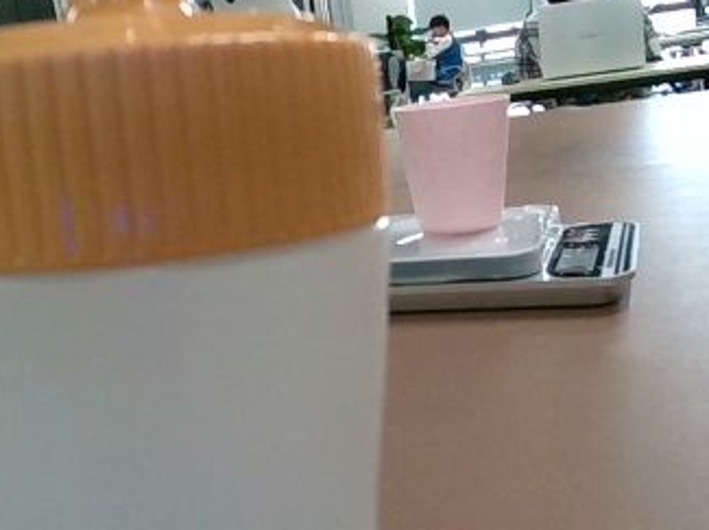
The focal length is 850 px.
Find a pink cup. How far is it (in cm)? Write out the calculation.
Position in the image: (454, 138)
Opposite edges: (451, 102), (464, 232)
Apparent span = √((464 − 451)² + (232 − 102)²) = 131 px
Real span ≈ 8.5 cm
Distance = focal length × real span ÷ apparent span = 850 × 8.5 ÷ 131 = 55.2 cm
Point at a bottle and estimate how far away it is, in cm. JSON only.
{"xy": [138, 182], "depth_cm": 7.2}
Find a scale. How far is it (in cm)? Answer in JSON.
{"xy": [535, 262], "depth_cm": 50.0}
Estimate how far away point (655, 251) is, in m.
0.581
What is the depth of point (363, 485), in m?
0.092
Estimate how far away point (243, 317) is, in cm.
7.7
